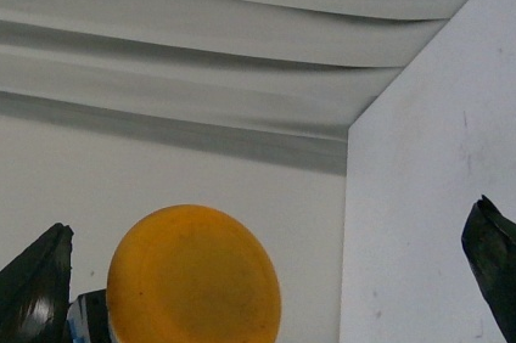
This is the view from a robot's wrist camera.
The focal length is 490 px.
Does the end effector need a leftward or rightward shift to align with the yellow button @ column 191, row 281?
Looks like left.
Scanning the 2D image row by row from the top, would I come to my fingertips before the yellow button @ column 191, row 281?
Yes.
